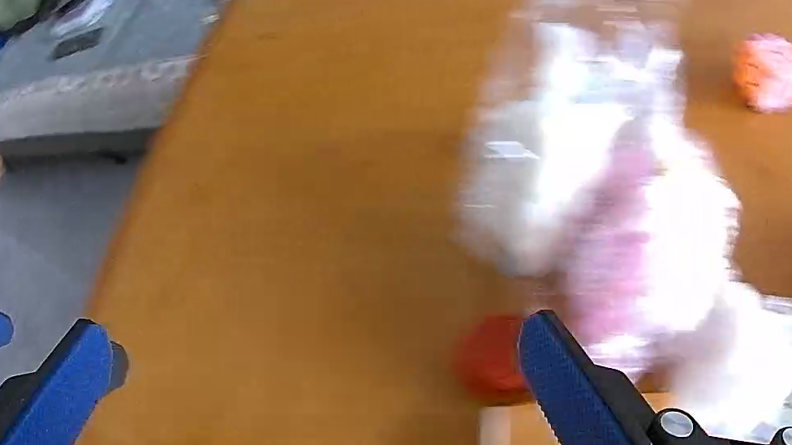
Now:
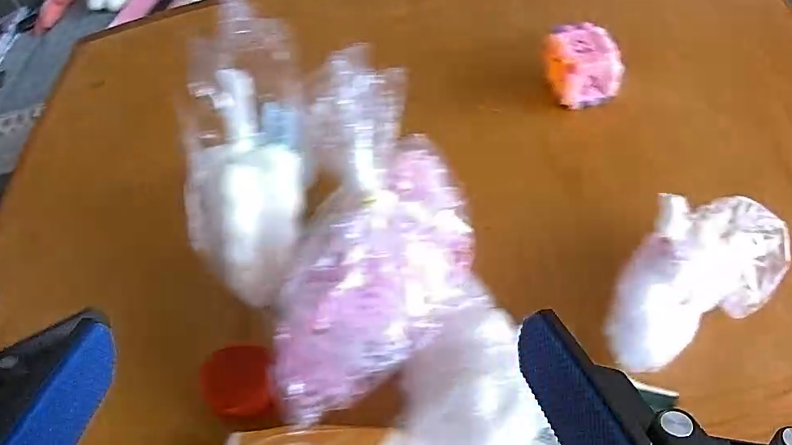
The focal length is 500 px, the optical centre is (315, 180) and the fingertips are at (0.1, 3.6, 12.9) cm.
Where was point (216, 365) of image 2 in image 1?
[486, 334]
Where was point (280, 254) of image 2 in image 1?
[577, 216]
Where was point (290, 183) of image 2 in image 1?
[601, 143]
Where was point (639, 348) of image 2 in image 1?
out of view
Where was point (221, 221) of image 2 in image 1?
[524, 177]
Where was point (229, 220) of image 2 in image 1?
[534, 176]
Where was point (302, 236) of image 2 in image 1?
[599, 198]
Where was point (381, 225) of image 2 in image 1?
[677, 192]
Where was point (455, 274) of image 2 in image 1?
[721, 245]
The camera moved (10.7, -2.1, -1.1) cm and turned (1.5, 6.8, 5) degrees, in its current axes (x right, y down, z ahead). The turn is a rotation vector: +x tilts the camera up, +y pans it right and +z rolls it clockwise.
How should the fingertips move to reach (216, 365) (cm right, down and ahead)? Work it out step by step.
Match in image 1: (486, 334)
Lens distortion: too large to triangulate
Depth by eye ≈ 23.3 cm
Right of the camera ≈ -4.9 cm
Down from the camera ≈ 9.2 cm
From the fingertips = (right, down, depth) - fingertips = (-4.9, 9.2, 23.3) - (0.1, 3.6, 12.9) = (-5.0, 5.6, 10.4) cm
Would closing now pinch that exact spot? no
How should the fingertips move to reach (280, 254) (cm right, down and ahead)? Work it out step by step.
Match in image 1: (577, 216)
Lens distortion: too large to triangulate
Depth by eye ≈ 22.4 cm
Right of the camera = (x - centre x) * depth / focal length = (280 - 315) * 22.4 / 500 = -1.6 cm
Down from the camera = (y - centre y) * depth / focal length = (254 - 180) * 22.4 / 500 = 3.3 cm
From the fingertips = (right, down, depth) - fingertips = (-1.6, 3.3, 22.4) - (0.1, 3.6, 12.9) = (-1.7, -0.3, 9.5) cm
Would closing now pinch that exact spot? no
